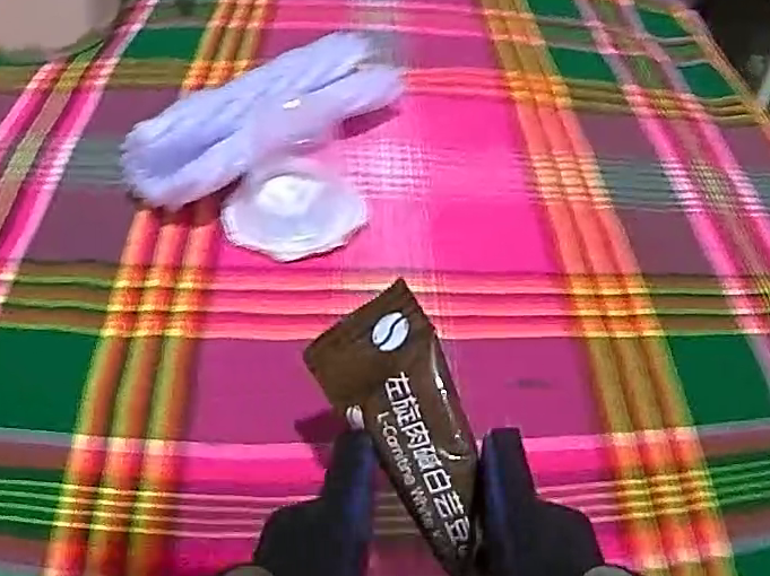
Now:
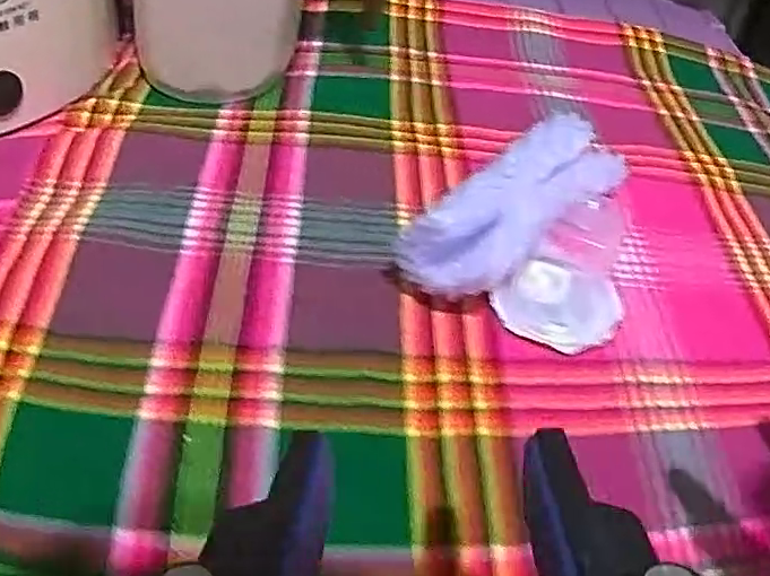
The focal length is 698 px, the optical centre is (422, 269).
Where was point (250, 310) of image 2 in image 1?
[5, 230]
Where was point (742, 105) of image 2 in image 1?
[601, 29]
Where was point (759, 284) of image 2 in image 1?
[561, 196]
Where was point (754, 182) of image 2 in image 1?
[591, 99]
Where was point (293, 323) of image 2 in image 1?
[36, 240]
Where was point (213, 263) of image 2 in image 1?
out of view
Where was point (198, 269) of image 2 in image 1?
out of view
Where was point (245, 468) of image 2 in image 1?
out of view
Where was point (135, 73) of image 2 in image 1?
out of view
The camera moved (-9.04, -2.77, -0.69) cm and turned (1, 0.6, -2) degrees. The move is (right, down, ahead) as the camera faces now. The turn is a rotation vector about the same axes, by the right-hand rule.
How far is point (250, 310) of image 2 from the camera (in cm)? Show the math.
In image 1: (5, 230)
Lens distortion: too large to triangulate
Depth by eye ≈ 21.2 cm
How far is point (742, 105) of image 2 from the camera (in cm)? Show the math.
In image 1: (601, 29)
Lens distortion: too large to triangulate
Depth by eye ≈ 38.5 cm
